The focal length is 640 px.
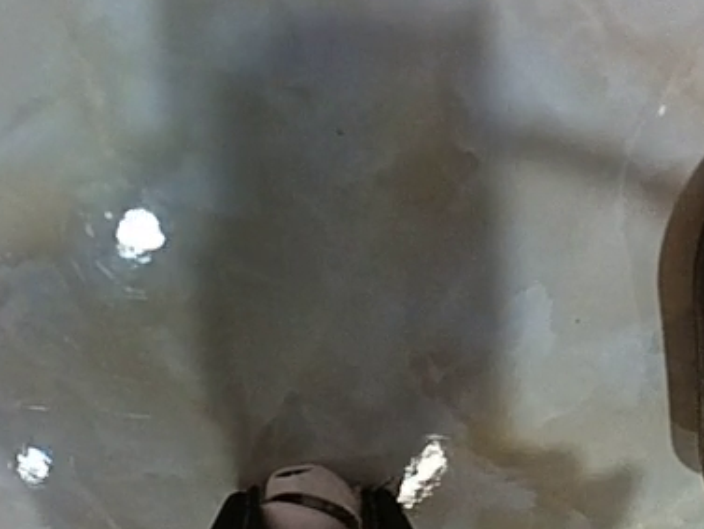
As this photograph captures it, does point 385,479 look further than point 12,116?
Yes

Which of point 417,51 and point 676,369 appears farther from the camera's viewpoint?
point 676,369

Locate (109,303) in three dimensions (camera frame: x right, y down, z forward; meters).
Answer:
(-0.032, 0.006, 0.081)

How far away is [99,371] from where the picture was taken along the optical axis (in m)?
0.087

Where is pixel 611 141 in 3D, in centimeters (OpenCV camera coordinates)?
(3.2, -1.4, 7.2)

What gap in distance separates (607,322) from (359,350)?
0.035m

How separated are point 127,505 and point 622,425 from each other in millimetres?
82

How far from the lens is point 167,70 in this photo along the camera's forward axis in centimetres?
6.7

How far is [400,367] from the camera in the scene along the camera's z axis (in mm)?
86

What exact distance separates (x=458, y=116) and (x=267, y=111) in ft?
0.071

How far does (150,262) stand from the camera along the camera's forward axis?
0.258 feet

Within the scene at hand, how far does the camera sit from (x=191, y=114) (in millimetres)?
70

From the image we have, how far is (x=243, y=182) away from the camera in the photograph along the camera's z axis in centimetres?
7.4

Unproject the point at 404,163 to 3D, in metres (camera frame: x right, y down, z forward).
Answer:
(0.006, -0.012, 0.073)

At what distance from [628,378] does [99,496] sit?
87mm

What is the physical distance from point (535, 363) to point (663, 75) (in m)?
0.042

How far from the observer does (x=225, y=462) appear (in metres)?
0.095

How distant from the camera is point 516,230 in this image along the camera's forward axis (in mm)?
77

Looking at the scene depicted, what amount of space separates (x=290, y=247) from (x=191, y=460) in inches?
1.61

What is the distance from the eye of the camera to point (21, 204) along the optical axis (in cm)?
7.5
